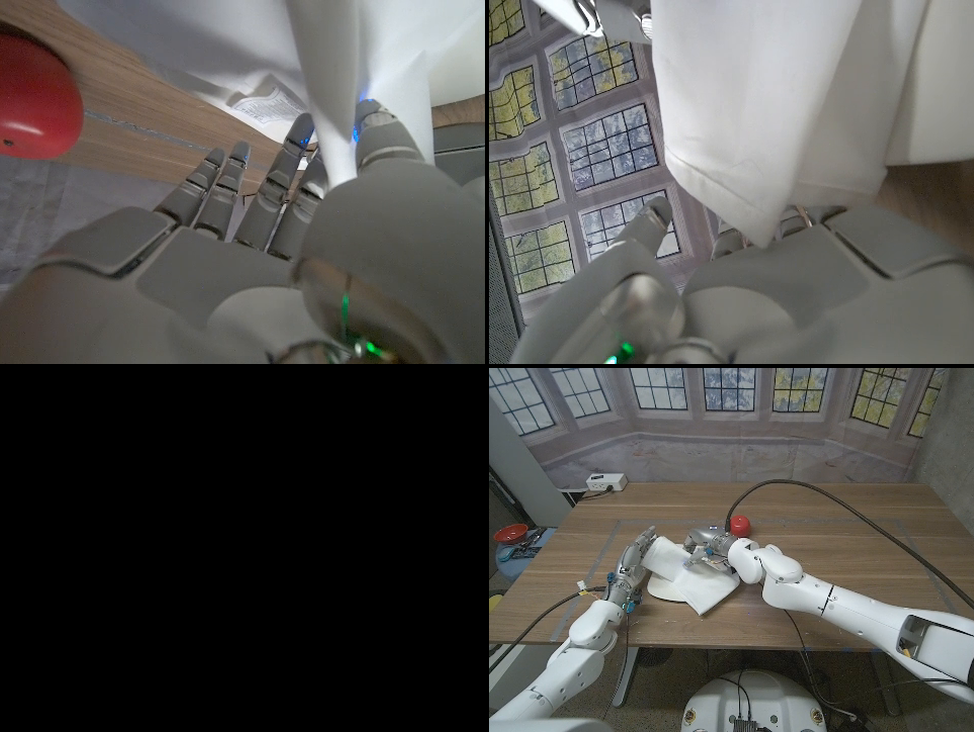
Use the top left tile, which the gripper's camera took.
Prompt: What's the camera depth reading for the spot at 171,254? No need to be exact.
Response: It's 65 millimetres away.

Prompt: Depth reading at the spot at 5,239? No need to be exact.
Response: The depth is 383 millimetres.

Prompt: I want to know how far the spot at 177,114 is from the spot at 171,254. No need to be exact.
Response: The distance is about 221 millimetres.

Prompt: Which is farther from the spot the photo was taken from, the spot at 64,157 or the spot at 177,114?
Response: The spot at 64,157, it's more distant.

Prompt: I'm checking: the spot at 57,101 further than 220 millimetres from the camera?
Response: nope

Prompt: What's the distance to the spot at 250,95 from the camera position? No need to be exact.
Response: Depth: 190 millimetres.

